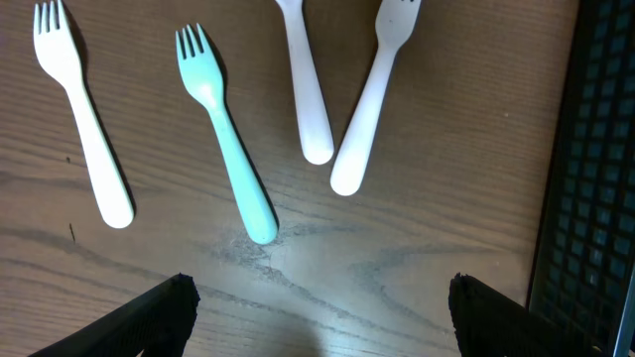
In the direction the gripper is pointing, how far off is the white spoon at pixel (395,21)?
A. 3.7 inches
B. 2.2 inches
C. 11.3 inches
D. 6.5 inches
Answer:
D
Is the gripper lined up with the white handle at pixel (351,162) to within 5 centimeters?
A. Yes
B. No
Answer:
A
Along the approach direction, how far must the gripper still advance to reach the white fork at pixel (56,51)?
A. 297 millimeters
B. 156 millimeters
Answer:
B
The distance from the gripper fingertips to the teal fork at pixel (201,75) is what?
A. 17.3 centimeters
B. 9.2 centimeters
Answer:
A
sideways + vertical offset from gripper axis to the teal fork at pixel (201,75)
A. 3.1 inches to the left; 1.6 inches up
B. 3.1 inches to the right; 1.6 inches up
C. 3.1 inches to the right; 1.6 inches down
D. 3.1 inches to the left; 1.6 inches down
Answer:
A
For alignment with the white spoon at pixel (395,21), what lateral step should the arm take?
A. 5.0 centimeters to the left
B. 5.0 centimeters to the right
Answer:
B
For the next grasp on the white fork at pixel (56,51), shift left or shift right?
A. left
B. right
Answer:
A
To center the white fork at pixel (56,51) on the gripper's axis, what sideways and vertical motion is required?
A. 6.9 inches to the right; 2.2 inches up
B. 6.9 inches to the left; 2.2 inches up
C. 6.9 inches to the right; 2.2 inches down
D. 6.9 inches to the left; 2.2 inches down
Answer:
B
